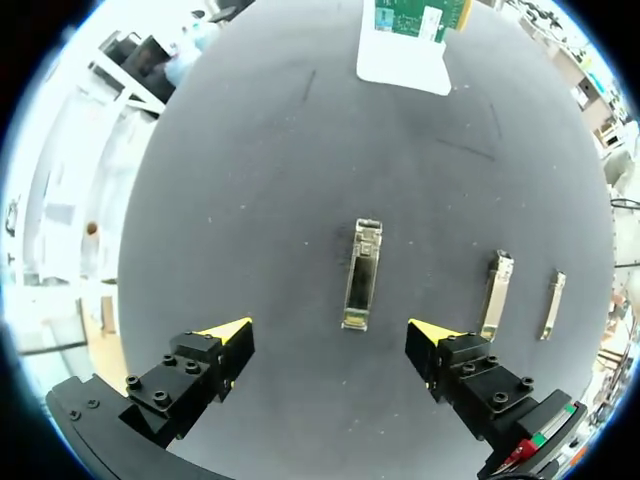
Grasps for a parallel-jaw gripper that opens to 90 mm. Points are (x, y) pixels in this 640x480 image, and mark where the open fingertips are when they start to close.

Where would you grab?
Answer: [[329, 267], [394, 276]]

